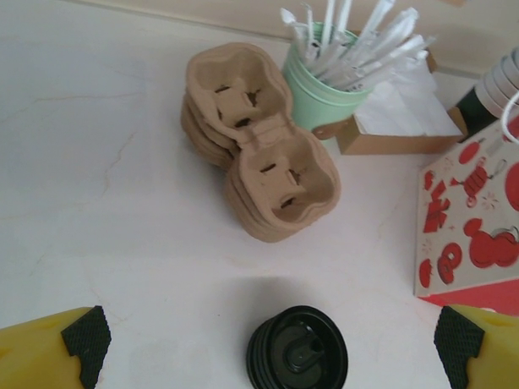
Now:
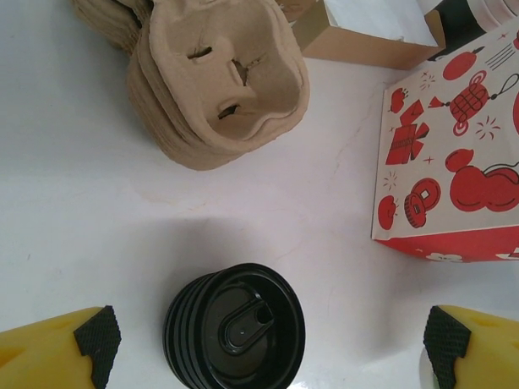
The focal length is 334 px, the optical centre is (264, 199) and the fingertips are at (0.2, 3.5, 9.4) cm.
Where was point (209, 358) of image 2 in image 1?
[278, 373]
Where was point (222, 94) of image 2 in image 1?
[283, 192]
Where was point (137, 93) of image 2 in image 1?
[230, 196]
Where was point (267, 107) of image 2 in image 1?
[312, 199]
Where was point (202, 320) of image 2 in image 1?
[271, 345]
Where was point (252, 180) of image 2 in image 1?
[309, 249]
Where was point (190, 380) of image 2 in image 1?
out of view
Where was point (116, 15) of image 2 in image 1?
[218, 152]
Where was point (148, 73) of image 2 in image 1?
[237, 185]
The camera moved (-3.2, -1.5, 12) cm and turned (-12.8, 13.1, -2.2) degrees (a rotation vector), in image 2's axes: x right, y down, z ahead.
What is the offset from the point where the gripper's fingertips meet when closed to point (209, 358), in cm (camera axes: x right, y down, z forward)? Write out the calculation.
Match in image 1: (278, 373)
Lens distortion: small
Corrected for the turn = (278, 373) rotated by (12.8, -13.1, 2.2) degrees = (198, 288)
Parallax in y = 288 - 358 = -70 px
Pixels from centre = 288 - 199 = 89 px
Depth = (focal length * move down - pixels from centre * move ahead) / parallax = (334 * (-1.5) - 89 * 12) / (-70) = (-501 - 1068) / (-70) = -1569 / (-70) = 22.4 cm
Right of the camera = (x - centre x) * depth / focal length = (209 - 264) * 22.4 / 334 = -3.7 cm
Down from the camera = (y - centre y) * depth / focal length = (358 - 199) * 22.4 / 334 = 10.7 cm
From the fingertips = (right, down, depth) - fingertips = (-3.7, 10.7, 22.4) - (0.2, 3.5, 9.4) = (-3.9, 7.2, 13.0) cm
Would closing now pinch that exact spot? no
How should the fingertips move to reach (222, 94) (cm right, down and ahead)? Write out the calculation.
Match in image 1: (283, 192)
Lens distortion: small
Corrected for the turn = (283, 192) rotated by (12.8, -13.1, 2.2) degrees = (207, 114)
Parallax in y = 114 - 94 = 20 px
Pixels from centre = 114 - 199 = -85 px
Depth = (focal length * move down - pixels from centre * move ahead) / parallax = (334 * (-1.5) - (-85) * 12) / 20 = (-501 - (-1020)) / 20 = 519 / 20 = 25.9 cm
Right of the camera = (x - centre x) * depth / focal length = (222 - 264) * 25.9 / 334 = -3.3 cm
Down from the camera = (y - centre y) * depth / focal length = (94 - 199) * 25.9 / 334 = -8.1 cm
From the fingertips = (right, down, depth) - fingertips = (-3.3, -8.1, 25.9) - (0.2, 3.5, 9.4) = (-3.5, -11.6, 16.5) cm
Would closing now pinch that exact spot? no
